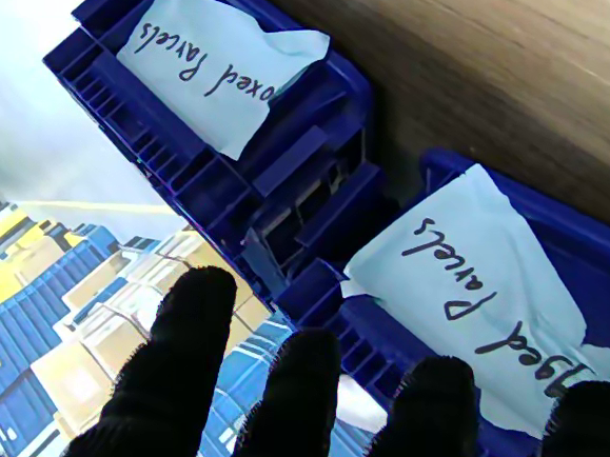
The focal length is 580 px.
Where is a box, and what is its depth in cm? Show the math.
Position in the image: (70, 375)
Edge pixels: (52, 401), (100, 366)
Span in the image = sqrt((100 - 52)**2 + (401 - 366)**2) = 59 px
Real span ~ 6.3 cm
Depth = focal length * real span / span in the image = 580 * 6.3 / 59 = 61.9 cm
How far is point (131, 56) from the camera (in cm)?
40.6
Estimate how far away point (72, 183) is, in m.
0.754
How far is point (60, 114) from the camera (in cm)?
80.7
